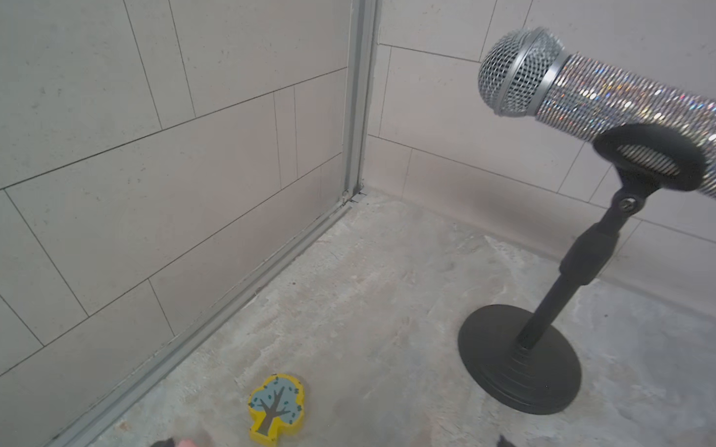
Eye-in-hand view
range the spot at pixel (355, 256) to the yellow tree-shaped block at (275, 410) ... 0.215 meters
dist the spot at pixel (322, 128) to the spot at pixel (363, 263) ... 0.174 meters
the spot at pixel (146, 162) distance from lens ... 0.265 meters
the spot at pixel (322, 128) vs the yellow tree-shaped block at (275, 410) closest ... The yellow tree-shaped block at (275, 410)
the spot at pixel (146, 162) / the spot at pixel (180, 50) distance ... 0.087 meters
lens-to-spot at pixel (485, 46) distance ... 0.463 meters
camera range to the spot at pixel (180, 50) ... 0.263 meters
the spot at pixel (363, 263) distance from lens ... 0.421 meters
